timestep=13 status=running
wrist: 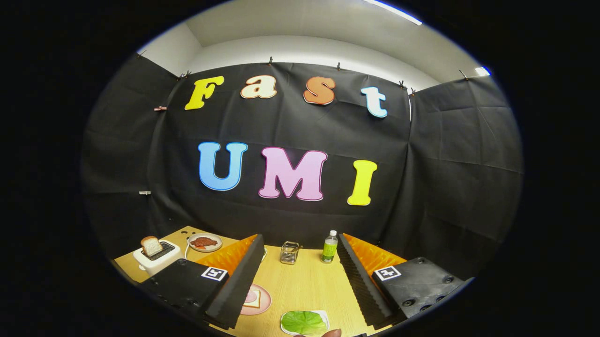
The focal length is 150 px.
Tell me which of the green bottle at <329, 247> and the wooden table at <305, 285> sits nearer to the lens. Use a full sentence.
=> When the green bottle at <329, 247> and the wooden table at <305, 285> are compared by distance to the camera, the closer is the wooden table.
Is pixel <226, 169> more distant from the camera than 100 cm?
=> Nope.
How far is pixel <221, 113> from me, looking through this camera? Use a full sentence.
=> Pixel <221, 113> sits 76.4 cm from the camera.
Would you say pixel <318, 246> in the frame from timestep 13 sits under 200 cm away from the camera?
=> Yep.
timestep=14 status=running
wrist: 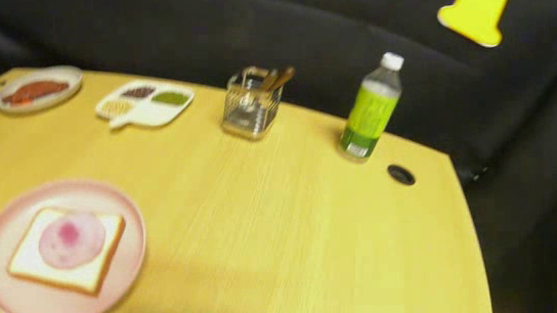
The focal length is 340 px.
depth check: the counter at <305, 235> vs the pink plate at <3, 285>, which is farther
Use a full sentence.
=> Comparing the counter at <305, 235> with the pink plate at <3, 285>, the object at greater depth is the counter.
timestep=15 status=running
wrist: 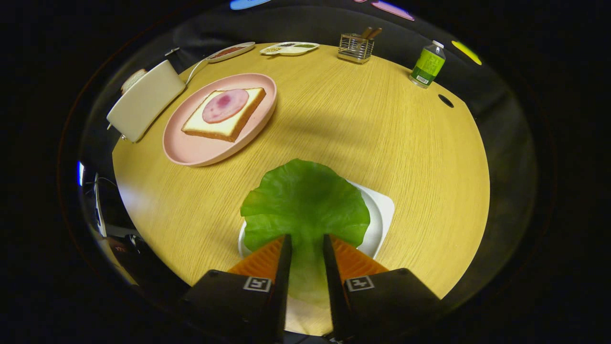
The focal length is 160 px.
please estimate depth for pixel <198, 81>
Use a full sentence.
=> Pixel <198, 81> has a depth from the camera of 28.1 cm.
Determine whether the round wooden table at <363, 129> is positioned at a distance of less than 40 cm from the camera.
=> Yep.
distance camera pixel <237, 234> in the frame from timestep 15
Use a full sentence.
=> Pixel <237, 234> in the frame from timestep 15 has a depth from the camera of 15.6 cm.
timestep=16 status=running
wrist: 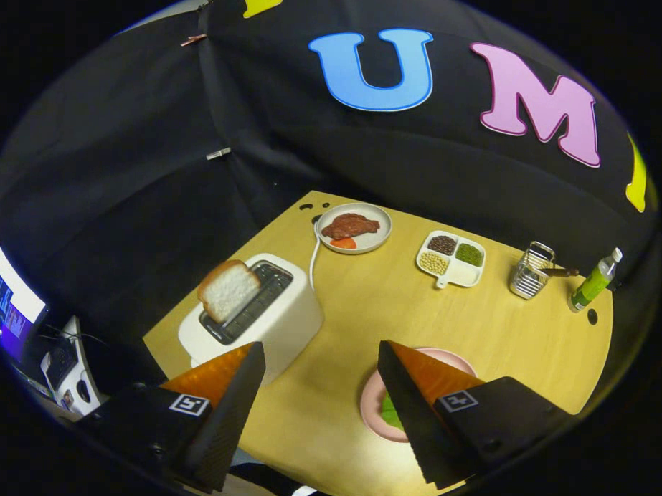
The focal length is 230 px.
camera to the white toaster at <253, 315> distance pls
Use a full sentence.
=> The distance between the lens and the white toaster at <253, 315> is 28.3 cm.
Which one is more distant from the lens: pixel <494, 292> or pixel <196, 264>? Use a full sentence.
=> Between pixel <196, 264> and pixel <494, 292>, the one that lies farther from the camera is pixel <196, 264>.
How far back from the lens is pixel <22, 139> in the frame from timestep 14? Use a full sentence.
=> The distance from the camera to pixel <22, 139> in the frame from timestep 14 is 46.7 cm.
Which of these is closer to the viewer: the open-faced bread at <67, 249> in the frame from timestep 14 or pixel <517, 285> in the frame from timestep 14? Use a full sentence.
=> Of the open-faced bread at <67, 249> in the frame from timestep 14 and pixel <517, 285> in the frame from timestep 14, the shallower in depth is the open-faced bread at <67, 249> in the frame from timestep 14.
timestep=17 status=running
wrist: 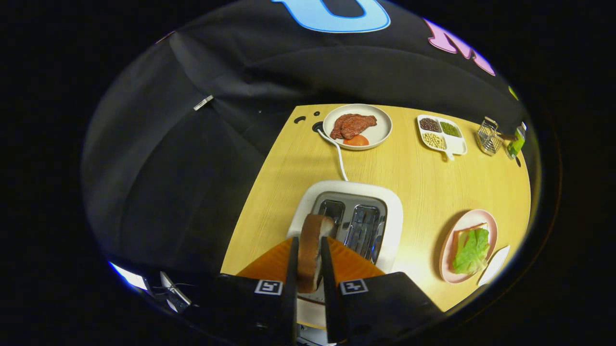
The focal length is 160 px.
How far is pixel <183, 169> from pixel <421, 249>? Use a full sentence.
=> Pixel <183, 169> and pixel <421, 249> sit about 81.1 cm from each other.
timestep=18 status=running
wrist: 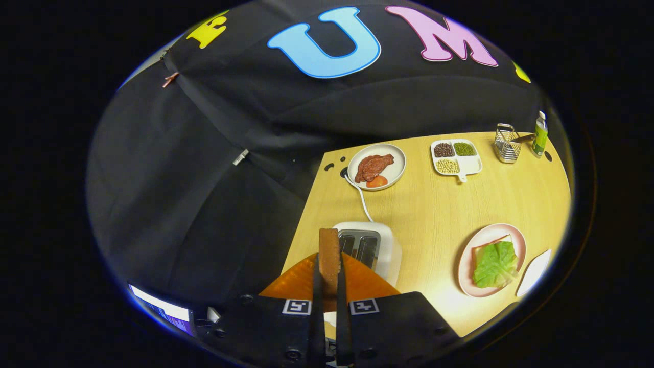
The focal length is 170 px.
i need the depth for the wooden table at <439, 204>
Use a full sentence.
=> The wooden table at <439, 204> appears at a camera distance of 37.9 cm.
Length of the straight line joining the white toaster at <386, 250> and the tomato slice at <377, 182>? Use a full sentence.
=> The 3D distance between the white toaster at <386, 250> and the tomato slice at <377, 182> comes to 32.2 cm.
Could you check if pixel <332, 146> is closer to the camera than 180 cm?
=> Yep.
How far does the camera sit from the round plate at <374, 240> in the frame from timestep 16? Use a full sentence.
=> The depth at the round plate at <374, 240> in the frame from timestep 16 is 60.1 cm.
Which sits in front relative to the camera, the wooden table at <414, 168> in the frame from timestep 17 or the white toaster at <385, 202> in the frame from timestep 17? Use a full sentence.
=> Of the wooden table at <414, 168> in the frame from timestep 17 and the white toaster at <385, 202> in the frame from timestep 17, the lower depth value goes to the white toaster.
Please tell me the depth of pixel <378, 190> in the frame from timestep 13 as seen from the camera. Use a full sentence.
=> Pixel <378, 190> in the frame from timestep 13 has a depth from the camera of 84.4 cm.
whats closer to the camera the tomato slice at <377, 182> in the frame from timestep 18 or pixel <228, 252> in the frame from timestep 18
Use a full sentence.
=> Looking at the tomato slice at <377, 182> in the frame from timestep 18 and pixel <228, 252> in the frame from timestep 18, the camera sits closer to the tomato slice at <377, 182> in the frame from timestep 18.
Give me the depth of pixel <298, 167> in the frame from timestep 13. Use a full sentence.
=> The z-distance from the camera to pixel <298, 167> in the frame from timestep 13 is 80.5 cm.
